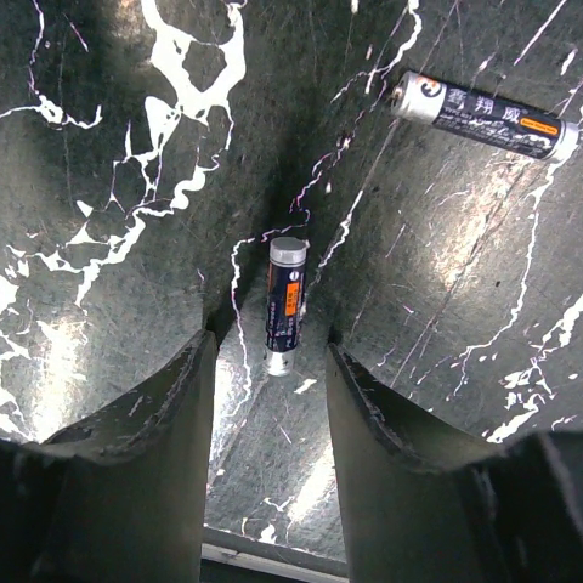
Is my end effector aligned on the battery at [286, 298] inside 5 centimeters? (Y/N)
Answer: Y
